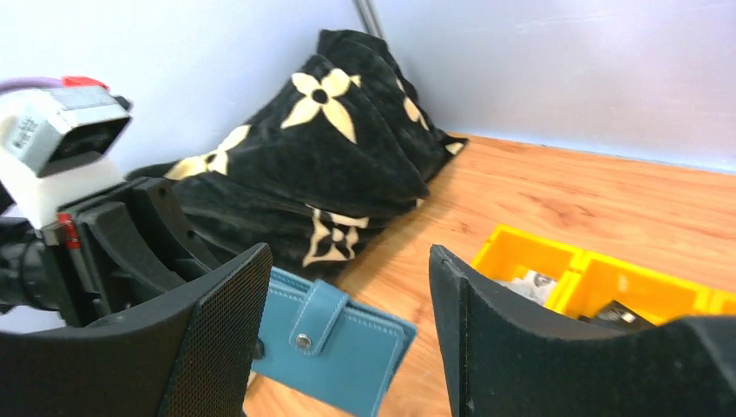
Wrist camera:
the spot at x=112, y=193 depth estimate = 21 cm.
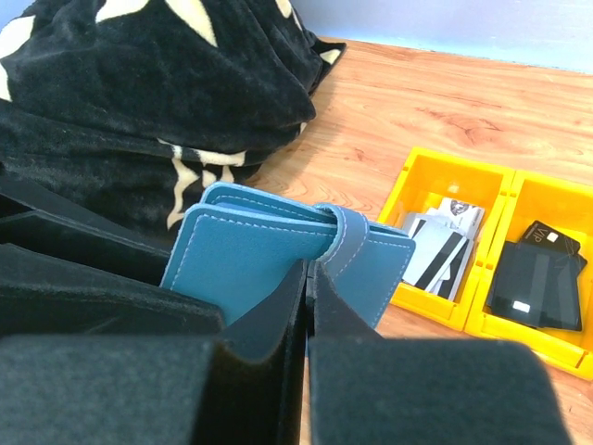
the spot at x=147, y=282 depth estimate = 15 cm.
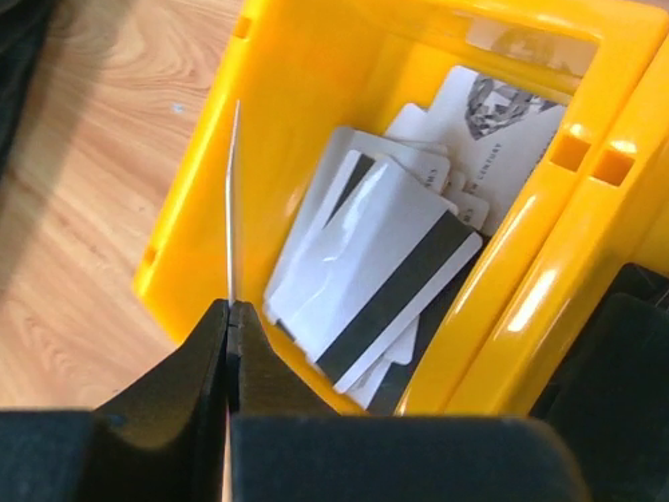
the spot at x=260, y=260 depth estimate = 25 cm.
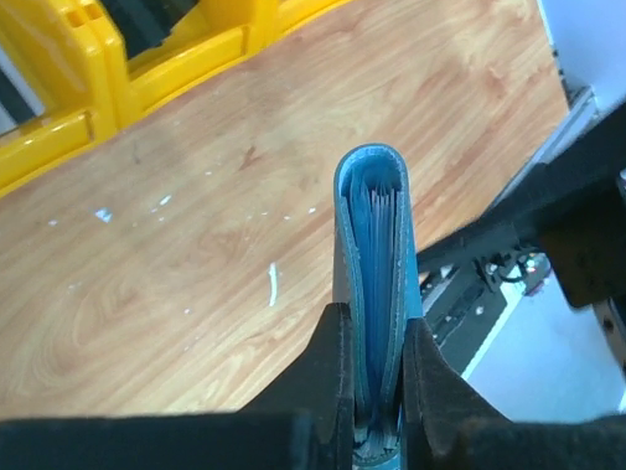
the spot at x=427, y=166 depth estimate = 55 cm.
